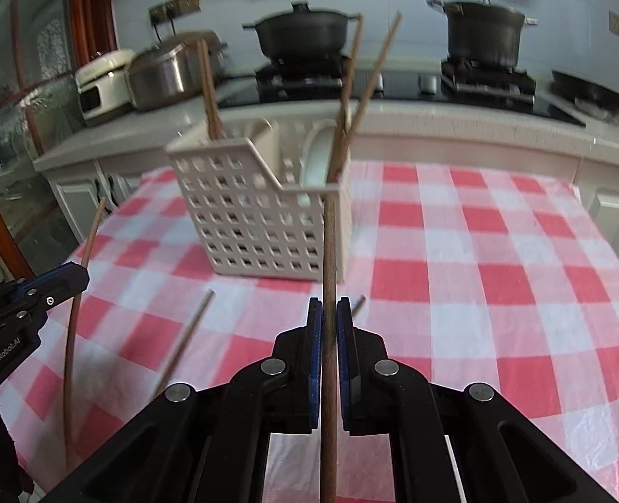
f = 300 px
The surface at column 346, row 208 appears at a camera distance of 27 centimetres.
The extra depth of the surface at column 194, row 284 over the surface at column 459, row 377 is 12 centimetres.
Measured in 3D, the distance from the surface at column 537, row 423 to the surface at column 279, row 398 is 21 centimetres.
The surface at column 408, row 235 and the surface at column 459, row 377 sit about 18 centimetres from each other.
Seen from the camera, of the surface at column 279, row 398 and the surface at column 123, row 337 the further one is the surface at column 123, row 337.
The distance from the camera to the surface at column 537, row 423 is 15 centimetres.
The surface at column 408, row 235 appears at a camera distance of 34 centimetres.
